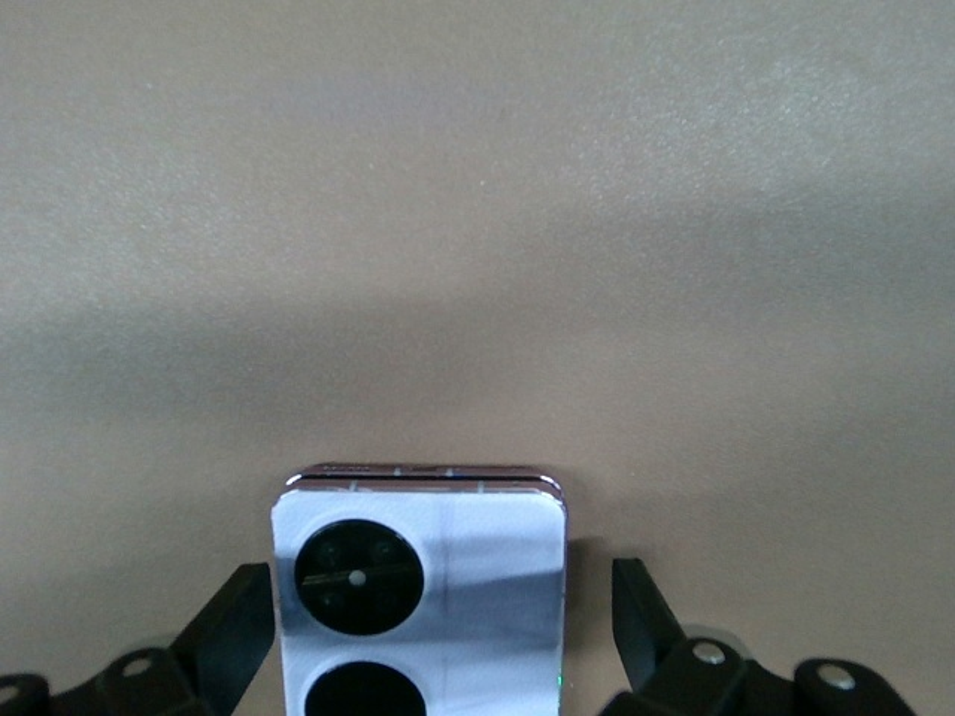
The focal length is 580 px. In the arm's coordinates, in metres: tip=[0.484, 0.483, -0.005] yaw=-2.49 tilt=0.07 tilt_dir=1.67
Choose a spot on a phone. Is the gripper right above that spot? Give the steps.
Phone: pixel (426, 598)
Spot straight below the gripper: (443, 570)
Offset right in the image ≈ -0.002 m
Offset up in the image ≈ 0.005 m, ignoring height (the point only appears below the landing spot because of the viewpoint)
Image right, in the arm's axes = (cos(yaw), sin(yaw)) = (cos(-2.49), sin(-2.49)) = (-0.795, -0.606)
Image up, in the arm's axes = (-sin(yaw), cos(yaw)) = (0.606, -0.795)
Move = offset right × image right + offset up × image up = -0.002 × (-0.795, -0.606) + 0.005 × (0.606, -0.795) = (0.005, -0.003) m
Goal = tip + move = (0.484, 0.483) + (0.005, -0.003) = (0.489, 0.480) m
Distance to move = √(0.005² + (-0.003)²) = 0.006 m
Lined up (within 0.02 m)? 0.006 < 0.02, so yes
